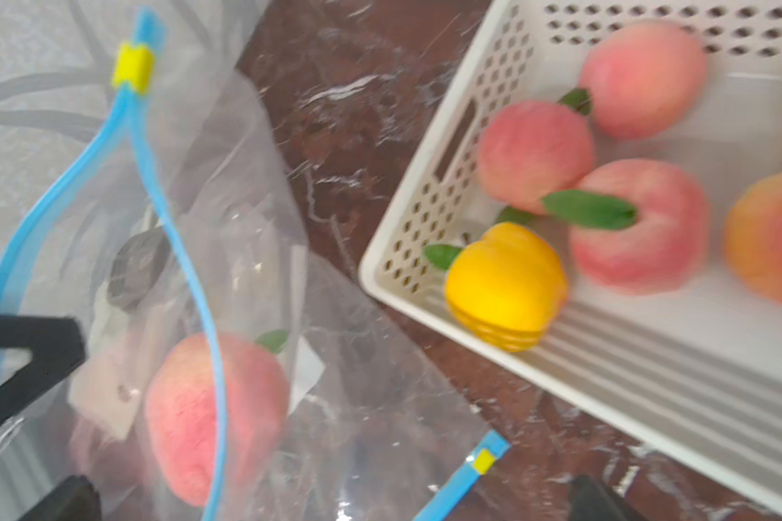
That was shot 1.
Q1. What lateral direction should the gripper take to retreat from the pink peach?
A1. left

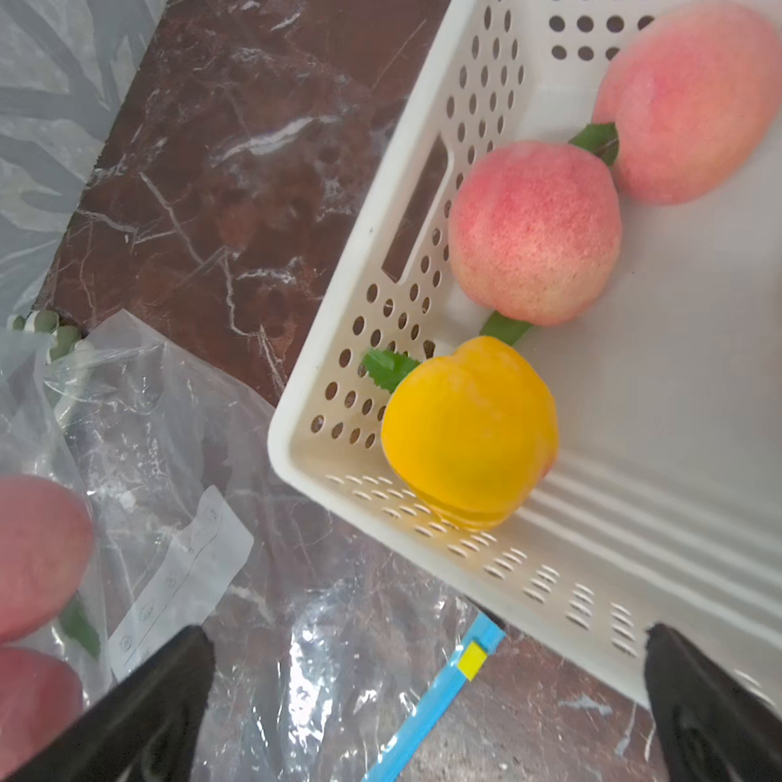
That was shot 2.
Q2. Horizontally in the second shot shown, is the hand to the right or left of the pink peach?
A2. left

